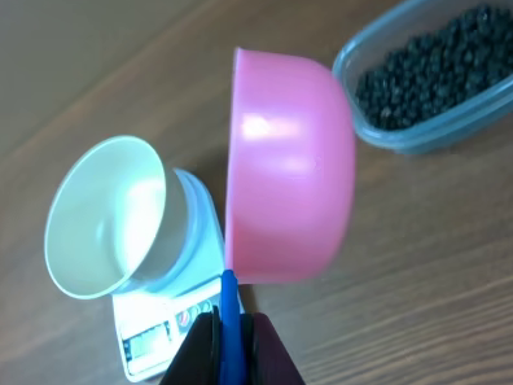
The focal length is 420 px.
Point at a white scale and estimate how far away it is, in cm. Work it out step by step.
Location: (158, 309)
Opposite edges: (125, 376), (213, 203)
Size in the image = √((213 − 125)² + (376 − 203)²) = 194 px
Actual size ≈ 20.3 cm
Distance = focal length × actual size ÷ size in the image = 420 × 20.3 ÷ 194 = 43.9 cm
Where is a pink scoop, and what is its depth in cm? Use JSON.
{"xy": [288, 193], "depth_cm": 8.8}
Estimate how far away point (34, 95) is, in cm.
68.8
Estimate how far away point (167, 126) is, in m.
0.570
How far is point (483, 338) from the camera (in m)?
0.303
